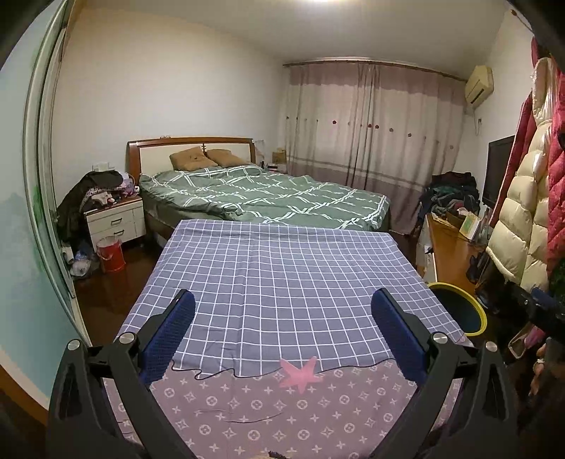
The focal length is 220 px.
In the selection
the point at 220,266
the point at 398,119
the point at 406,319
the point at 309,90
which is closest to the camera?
the point at 406,319

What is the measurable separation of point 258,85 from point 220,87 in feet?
2.53

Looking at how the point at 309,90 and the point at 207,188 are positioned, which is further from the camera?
the point at 309,90

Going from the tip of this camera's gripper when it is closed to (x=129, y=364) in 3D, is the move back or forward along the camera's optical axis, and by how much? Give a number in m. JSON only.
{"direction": "back", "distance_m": 0.083}

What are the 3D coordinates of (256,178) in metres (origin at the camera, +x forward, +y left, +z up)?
(2.360, 0.259, 0.609)

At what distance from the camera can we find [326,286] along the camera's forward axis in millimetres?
421

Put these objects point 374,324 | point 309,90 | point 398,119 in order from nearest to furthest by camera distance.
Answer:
point 374,324 < point 398,119 < point 309,90

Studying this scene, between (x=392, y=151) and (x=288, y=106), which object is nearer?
(x=392, y=151)

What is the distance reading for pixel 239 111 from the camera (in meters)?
2.79

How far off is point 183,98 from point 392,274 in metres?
2.71

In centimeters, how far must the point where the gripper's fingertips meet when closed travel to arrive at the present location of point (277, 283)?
29.6

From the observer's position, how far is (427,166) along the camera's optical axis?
242.4 centimetres

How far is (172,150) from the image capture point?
2.13m

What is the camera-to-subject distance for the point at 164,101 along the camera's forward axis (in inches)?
73.09

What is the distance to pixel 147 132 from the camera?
1853 millimetres

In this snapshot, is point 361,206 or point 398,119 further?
point 398,119

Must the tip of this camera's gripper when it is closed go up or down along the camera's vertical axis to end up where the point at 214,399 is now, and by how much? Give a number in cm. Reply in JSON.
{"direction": "down", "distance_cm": 15.8}

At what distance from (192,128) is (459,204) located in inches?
124.00

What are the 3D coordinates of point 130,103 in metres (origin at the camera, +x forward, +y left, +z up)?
(1.553, 1.548, 1.337)

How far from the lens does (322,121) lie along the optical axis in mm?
3095

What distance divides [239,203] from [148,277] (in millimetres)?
957

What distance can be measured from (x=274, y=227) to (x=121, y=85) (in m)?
2.31

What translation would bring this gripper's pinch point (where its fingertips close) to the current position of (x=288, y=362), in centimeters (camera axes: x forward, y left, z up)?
(12.3, -1.1, -13.9)

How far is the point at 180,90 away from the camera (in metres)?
1.96

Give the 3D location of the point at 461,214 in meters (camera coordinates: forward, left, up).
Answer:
(1.499, -1.691, 0.172)

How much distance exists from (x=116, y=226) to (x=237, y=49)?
2846 mm

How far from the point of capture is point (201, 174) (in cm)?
207.7
